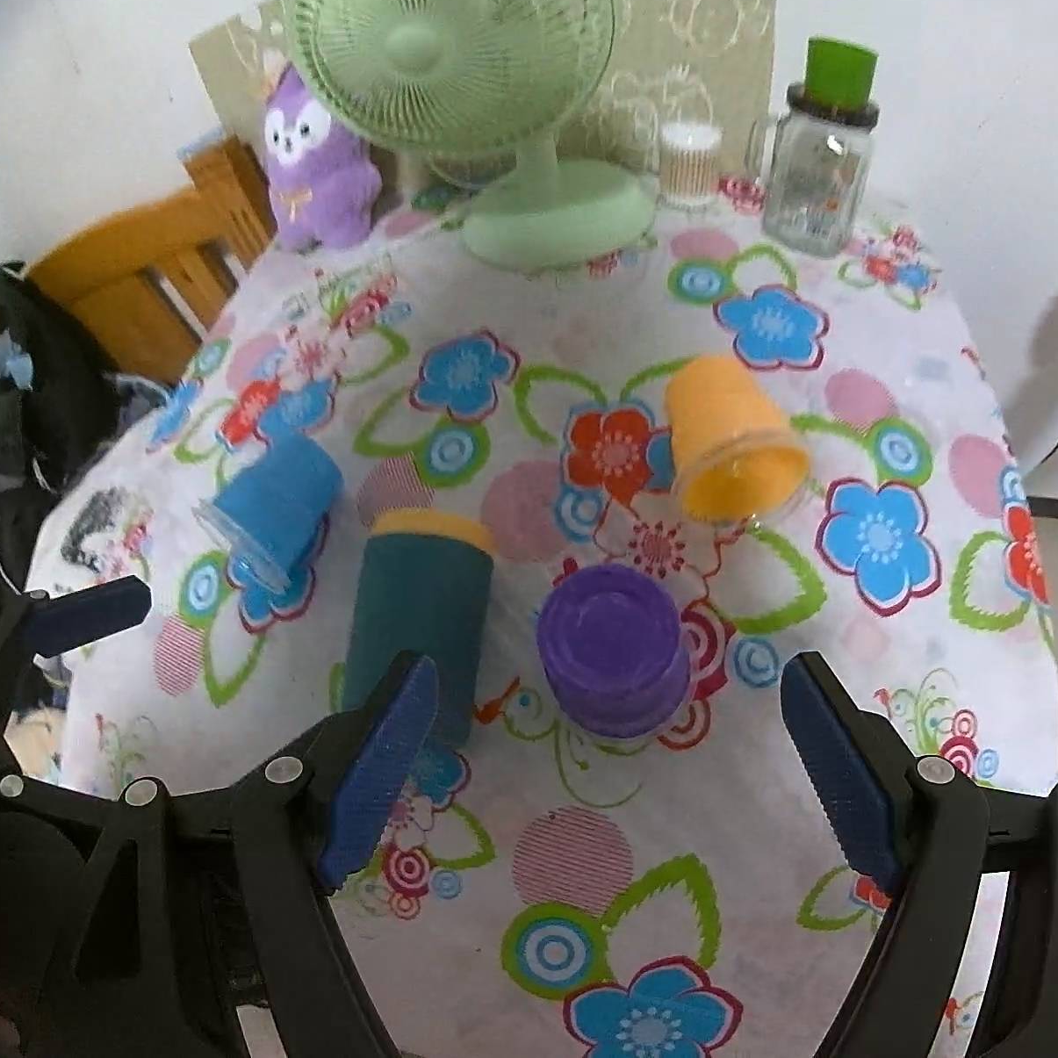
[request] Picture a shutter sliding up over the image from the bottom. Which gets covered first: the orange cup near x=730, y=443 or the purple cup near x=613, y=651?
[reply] the purple cup
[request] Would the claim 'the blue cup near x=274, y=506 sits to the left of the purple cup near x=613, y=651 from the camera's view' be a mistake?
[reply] no
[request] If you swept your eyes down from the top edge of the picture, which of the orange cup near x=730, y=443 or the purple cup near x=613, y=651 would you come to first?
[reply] the orange cup
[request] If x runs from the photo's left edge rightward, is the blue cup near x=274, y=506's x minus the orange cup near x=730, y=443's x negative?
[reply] yes
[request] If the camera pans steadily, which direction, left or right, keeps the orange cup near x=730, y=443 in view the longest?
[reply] right
